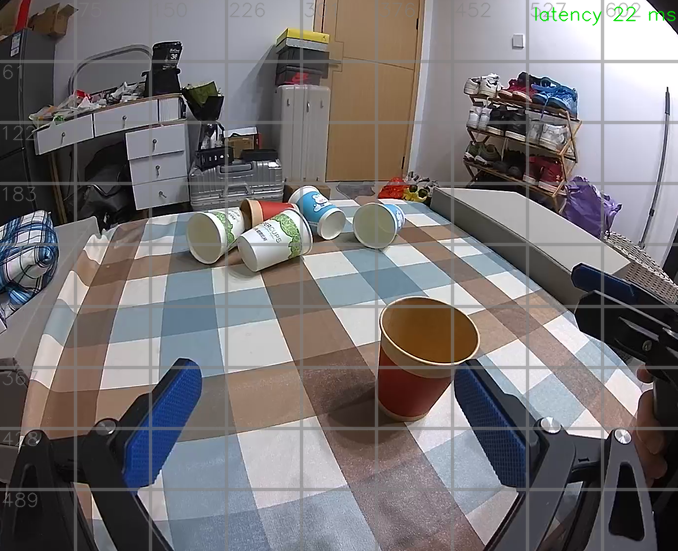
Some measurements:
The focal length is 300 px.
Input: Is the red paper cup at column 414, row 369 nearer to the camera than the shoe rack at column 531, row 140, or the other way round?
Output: red paper cup
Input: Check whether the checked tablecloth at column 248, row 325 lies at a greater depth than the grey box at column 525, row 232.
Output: Nope
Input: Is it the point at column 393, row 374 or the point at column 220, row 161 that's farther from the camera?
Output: point at column 220, row 161
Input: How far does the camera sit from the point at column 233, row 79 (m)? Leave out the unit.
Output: 1.57
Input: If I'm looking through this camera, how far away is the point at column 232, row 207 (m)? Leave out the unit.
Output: 1.37
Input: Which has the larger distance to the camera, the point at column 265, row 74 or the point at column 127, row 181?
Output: point at column 265, row 74
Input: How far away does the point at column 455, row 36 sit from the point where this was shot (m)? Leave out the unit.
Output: 1.58
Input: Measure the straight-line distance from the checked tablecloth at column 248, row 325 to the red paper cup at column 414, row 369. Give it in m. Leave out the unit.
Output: 0.18
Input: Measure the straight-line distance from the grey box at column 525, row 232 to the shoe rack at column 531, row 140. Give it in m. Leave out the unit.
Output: 1.04
